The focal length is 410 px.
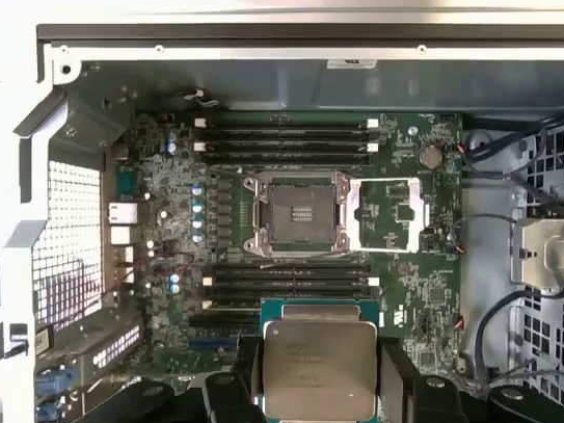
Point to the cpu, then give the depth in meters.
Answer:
[321, 372], 0.151 meters

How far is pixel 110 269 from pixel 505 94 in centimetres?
34.4

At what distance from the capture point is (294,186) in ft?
1.194

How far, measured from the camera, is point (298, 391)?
15.2 cm

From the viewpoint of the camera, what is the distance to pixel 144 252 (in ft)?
1.190

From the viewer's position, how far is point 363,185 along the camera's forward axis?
36.5 centimetres

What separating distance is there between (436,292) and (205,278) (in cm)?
20.6

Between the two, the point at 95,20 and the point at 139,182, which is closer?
the point at 95,20

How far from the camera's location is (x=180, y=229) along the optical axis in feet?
1.200

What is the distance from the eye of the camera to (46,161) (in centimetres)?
23.3

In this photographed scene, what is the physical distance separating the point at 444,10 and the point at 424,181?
17.4 centimetres

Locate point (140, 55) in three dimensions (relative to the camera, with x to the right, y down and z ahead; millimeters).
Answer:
(-74, -82, 218)

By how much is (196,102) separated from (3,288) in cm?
20.1

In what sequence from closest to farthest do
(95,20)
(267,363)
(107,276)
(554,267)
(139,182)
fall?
(267,363), (95,20), (554,267), (107,276), (139,182)

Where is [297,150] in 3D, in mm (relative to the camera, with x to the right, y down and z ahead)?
(14, -54, 363)

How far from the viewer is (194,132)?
358 mm

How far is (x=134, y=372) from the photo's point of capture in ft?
0.997
